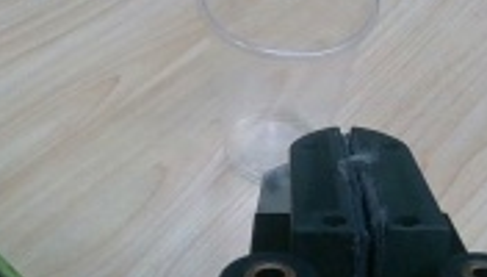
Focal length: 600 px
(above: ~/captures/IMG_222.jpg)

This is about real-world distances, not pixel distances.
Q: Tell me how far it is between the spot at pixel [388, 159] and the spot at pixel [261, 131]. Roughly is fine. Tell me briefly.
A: Somewhere around 6 inches.
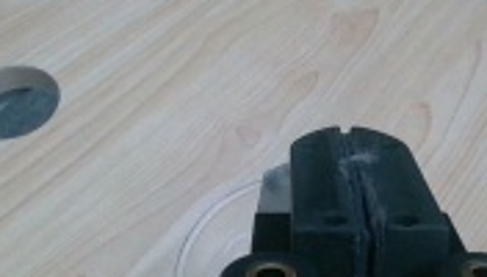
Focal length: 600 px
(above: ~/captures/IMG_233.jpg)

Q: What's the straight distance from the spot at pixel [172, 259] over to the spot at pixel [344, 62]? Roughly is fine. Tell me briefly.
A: 6 inches or so.
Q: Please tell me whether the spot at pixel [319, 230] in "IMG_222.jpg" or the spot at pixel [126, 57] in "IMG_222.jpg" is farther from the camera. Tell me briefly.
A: I'd go with the spot at pixel [126, 57] in "IMG_222.jpg".
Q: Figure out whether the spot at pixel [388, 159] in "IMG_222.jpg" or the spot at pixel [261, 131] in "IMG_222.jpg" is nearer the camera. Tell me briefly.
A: The spot at pixel [388, 159] in "IMG_222.jpg", I think.
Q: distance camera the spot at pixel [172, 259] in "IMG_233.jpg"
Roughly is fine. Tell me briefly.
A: Roughly 11 inches from the viewpoint.
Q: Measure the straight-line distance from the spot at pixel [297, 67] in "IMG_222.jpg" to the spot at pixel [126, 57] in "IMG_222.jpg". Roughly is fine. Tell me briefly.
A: Roughly 6 inches.
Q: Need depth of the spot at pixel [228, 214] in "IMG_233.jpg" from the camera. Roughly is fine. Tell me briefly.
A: Somewhere near 11 inches.
